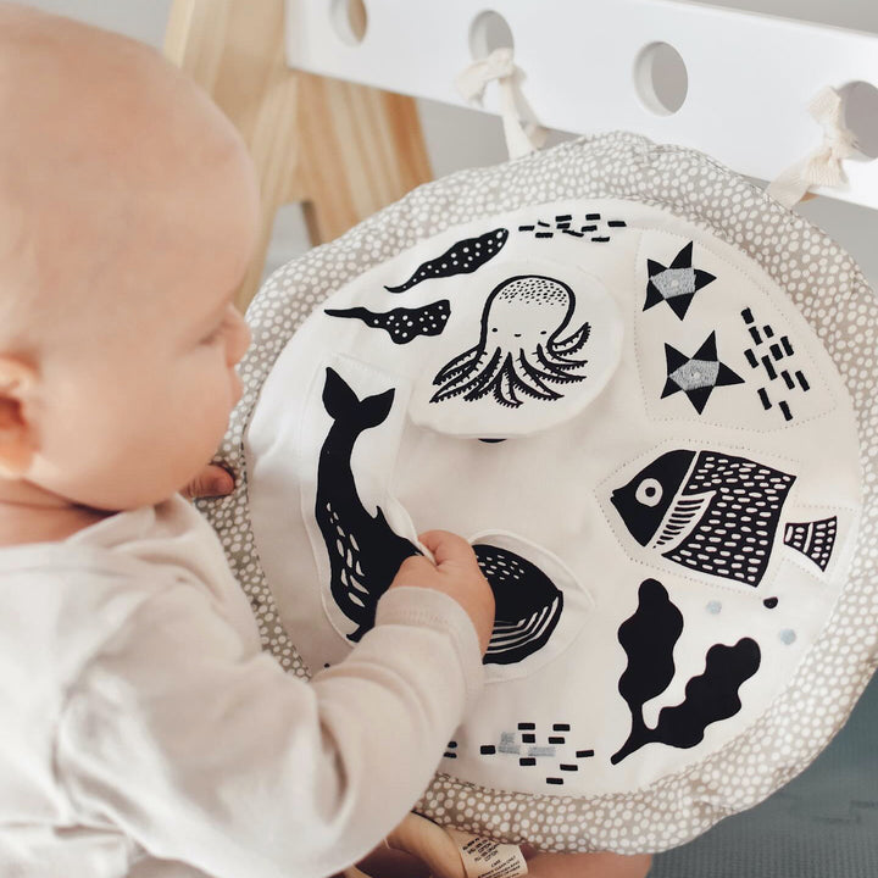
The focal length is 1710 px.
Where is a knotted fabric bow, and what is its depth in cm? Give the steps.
Pixel: (820, 157)
Endpoints: (792, 206), (843, 104)
Size in the image = sqrt((843 - 792)^2 + (206 - 104)^2) = 114 px
Real size: about 6.5 cm
Depth = focal length * real size / size in the image = 1710 * 6.5 / 114 = 97.5 cm
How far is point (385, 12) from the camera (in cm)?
120.7
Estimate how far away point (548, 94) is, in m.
1.14
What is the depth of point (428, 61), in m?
1.20
